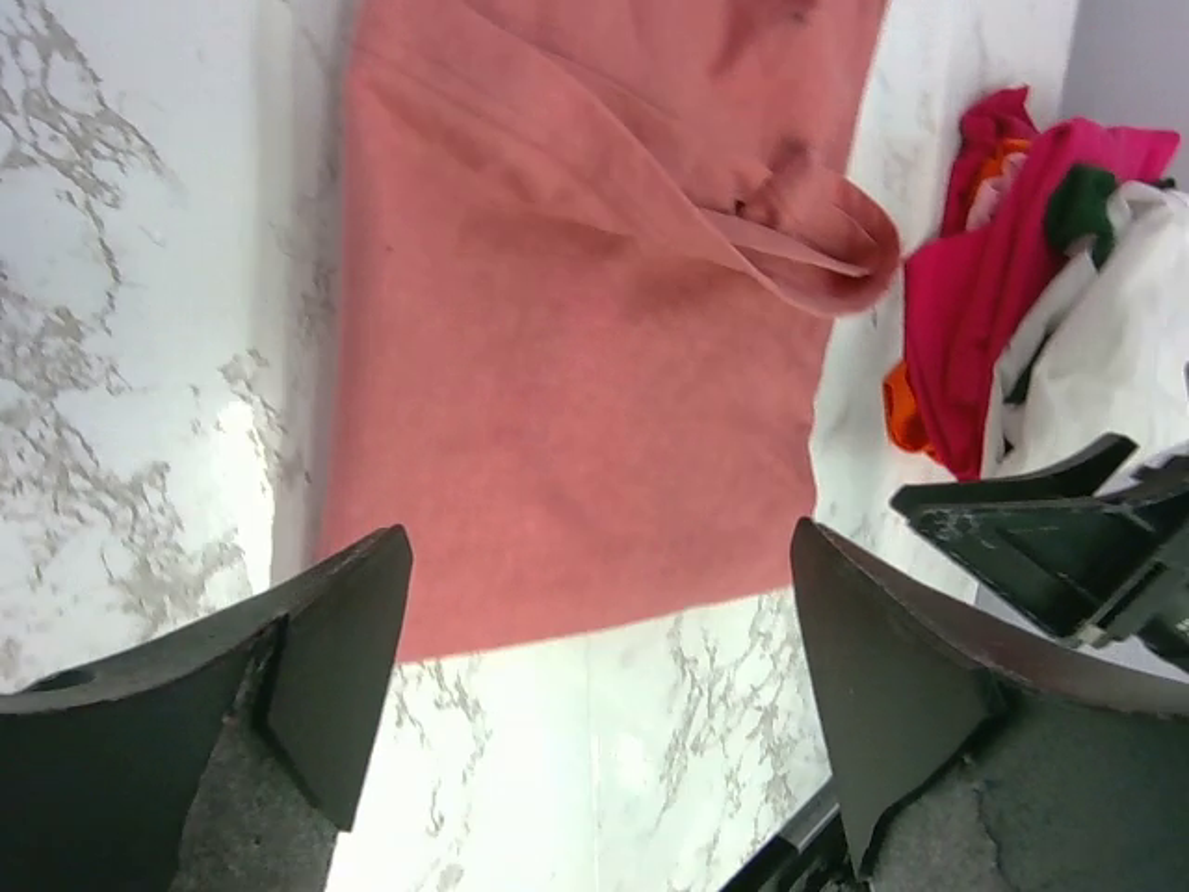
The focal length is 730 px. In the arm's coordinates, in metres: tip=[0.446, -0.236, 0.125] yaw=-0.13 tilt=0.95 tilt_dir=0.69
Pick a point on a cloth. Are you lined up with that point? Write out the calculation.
Cloth: at (608, 233)
Going straight down, the gripper lands at: (386, 459)
Error right in the picture ≈ 0.088 m
Error up in the picture ≈ 0.066 m
Picture right, in the arm's axes = (cos(yaw), sin(yaw)) = (cos(-0.13), sin(-0.13)) = (0.992, -0.130)
Picture up, in the arm's axes = (-sin(yaw), cos(yaw)) = (0.130, 0.992)
Move = error right × picture right + error up × picture up = 0.088 × (0.992, -0.130) + 0.066 × (0.130, 0.992) = (0.096, 0.054) m
Target = tip + move = (0.446, -0.236) + (0.096, 0.054) = (0.542, -0.182) m
Length of the move = √(0.096² + 0.054²) = 0.110 m
Lined up (within 0.02 m)? 0.110 ≥ 0.02, so no
